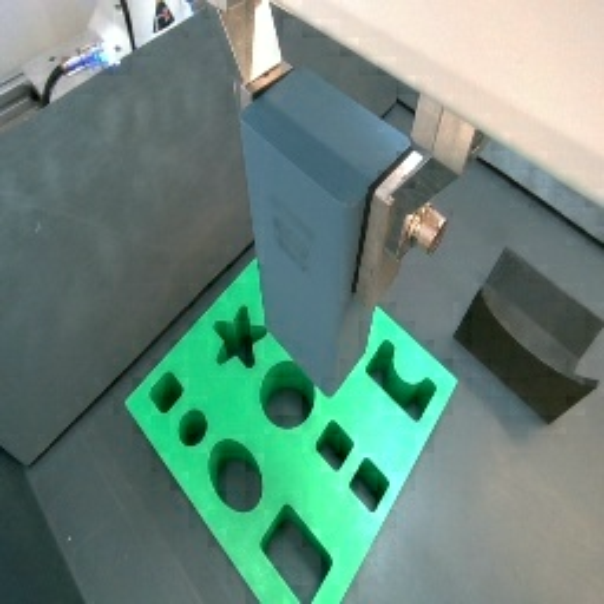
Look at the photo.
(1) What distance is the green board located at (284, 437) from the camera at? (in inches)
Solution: About 13.3 inches
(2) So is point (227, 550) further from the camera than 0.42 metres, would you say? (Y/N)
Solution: N
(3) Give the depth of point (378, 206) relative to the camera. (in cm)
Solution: About 10.7 centimetres
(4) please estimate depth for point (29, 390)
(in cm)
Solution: About 35.9 centimetres
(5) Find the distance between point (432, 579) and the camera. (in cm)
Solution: About 33.3 centimetres
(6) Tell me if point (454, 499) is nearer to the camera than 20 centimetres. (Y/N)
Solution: N
